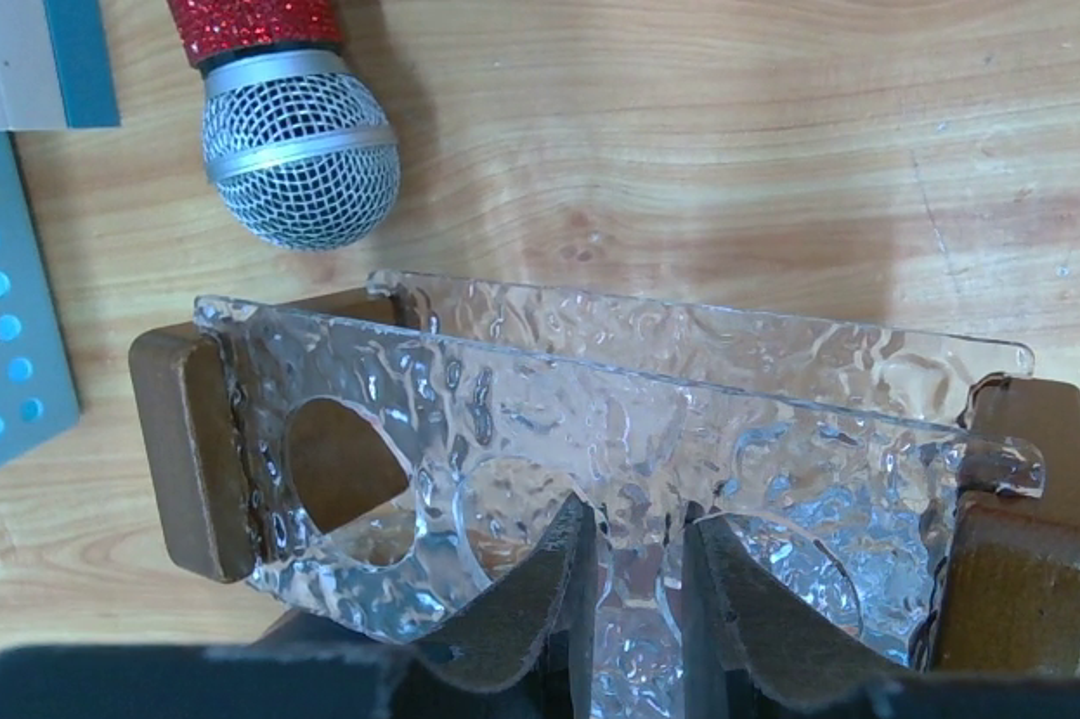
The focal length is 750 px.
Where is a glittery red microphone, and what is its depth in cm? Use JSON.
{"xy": [302, 160], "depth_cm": 18.8}
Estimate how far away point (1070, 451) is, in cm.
12.7
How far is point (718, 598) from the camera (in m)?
0.092
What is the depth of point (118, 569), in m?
0.314
